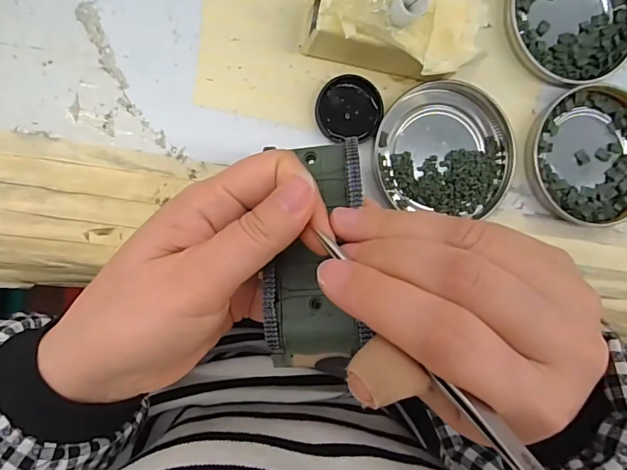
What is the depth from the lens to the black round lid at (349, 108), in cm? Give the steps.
Opposite edges: (314, 108), (383, 108)
Physical span across the line of sight ≈ 3.7 cm
Span in the image = 383 − 314 = 69 px
Focal length ≈ 450 px
Depth = focal length × physical span / span in the image = 450 × 3.7 / 69 = 24.1 cm
